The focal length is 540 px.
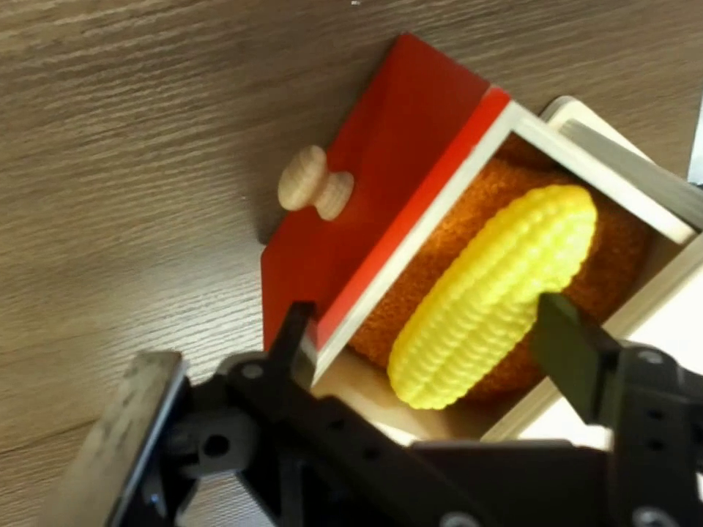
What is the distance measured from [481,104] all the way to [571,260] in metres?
0.058

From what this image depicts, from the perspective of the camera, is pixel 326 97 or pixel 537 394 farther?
pixel 326 97

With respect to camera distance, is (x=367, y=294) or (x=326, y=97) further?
(x=326, y=97)

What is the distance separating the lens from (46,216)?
8.77 inches

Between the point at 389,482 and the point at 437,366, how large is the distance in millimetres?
111

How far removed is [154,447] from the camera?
91mm

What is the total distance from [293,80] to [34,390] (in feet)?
0.674

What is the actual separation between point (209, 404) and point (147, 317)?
0.169m

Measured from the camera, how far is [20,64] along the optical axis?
0.621 ft

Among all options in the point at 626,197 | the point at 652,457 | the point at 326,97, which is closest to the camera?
the point at 652,457

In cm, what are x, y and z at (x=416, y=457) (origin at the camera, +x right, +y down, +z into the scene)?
(1.0, 3.0, 8.3)

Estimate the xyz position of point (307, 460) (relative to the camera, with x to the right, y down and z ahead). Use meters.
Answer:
(-0.008, 0.036, 0.098)

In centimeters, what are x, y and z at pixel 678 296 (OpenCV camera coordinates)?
(9.6, 1.0, 16.1)

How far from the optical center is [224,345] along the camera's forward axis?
28.1cm

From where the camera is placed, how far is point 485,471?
3.54 inches

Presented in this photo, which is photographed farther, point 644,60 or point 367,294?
point 644,60

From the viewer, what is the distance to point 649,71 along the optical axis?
242mm

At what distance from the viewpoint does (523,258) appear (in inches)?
6.38

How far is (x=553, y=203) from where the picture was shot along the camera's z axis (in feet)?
0.524

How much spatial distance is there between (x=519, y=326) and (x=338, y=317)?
5.9 cm

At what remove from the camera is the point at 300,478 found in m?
0.103

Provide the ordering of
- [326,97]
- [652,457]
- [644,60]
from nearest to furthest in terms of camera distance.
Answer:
[652,457]
[326,97]
[644,60]

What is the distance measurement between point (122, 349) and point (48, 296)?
45 millimetres
